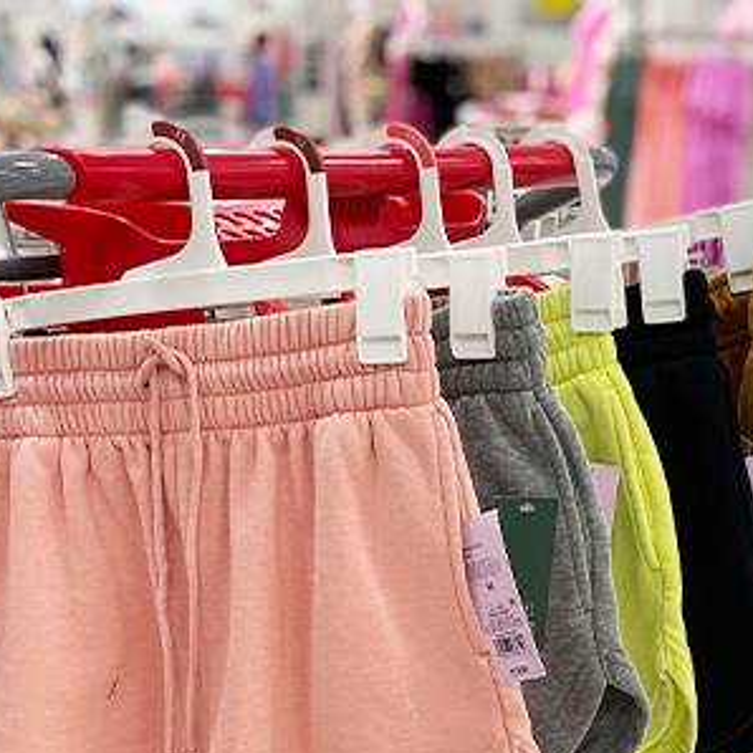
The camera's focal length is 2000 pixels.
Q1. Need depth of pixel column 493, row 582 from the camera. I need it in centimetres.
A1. 112.2 cm.

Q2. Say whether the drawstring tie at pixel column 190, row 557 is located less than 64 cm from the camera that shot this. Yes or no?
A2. No.

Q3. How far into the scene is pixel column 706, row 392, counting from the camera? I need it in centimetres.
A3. 128.7 cm.

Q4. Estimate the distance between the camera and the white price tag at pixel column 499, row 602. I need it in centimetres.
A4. 112.7 cm.

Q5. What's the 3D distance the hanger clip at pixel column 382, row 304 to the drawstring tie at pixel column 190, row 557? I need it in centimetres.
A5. 18.1 cm.

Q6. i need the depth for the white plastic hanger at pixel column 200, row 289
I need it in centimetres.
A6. 113.8 cm.

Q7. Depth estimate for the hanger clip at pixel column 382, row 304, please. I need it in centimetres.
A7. 108.8 cm.

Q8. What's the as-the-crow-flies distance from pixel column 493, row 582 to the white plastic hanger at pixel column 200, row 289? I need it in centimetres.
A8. 23.6 cm.

